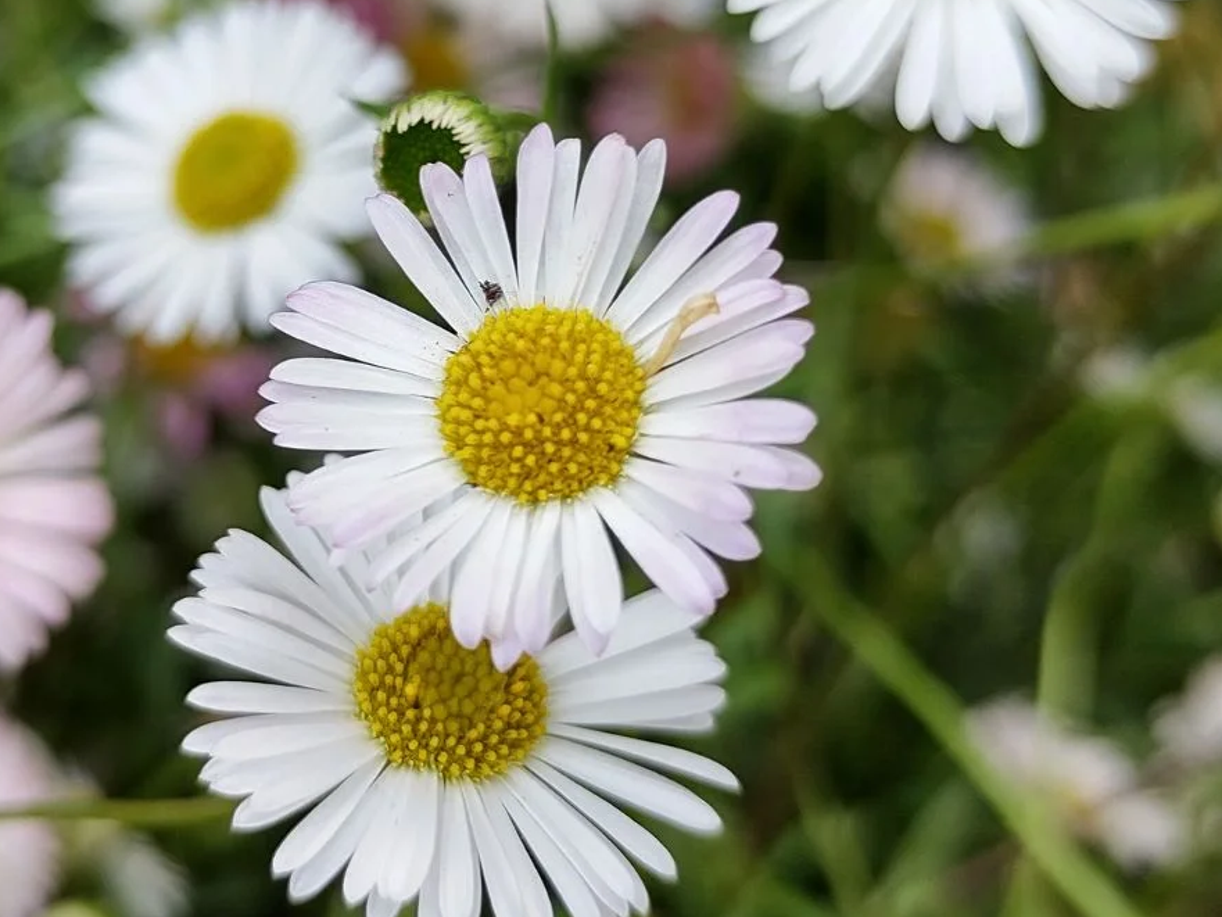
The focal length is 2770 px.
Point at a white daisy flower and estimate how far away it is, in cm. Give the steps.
Location: (441, 742)
Endpoints: (175, 640), (717, 831)
Size in the image = √((717 − 175)² + (831 − 640)²) = 575 px
Real size ≈ 2.2 cm
Depth = focal length × real size / size in the image = 2770 × 2.2 / 575 = 10.6 cm
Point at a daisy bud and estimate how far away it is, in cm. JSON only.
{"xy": [440, 140], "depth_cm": 11.3}
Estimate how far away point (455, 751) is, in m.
0.11
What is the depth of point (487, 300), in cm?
11.0
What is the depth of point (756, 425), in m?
0.10
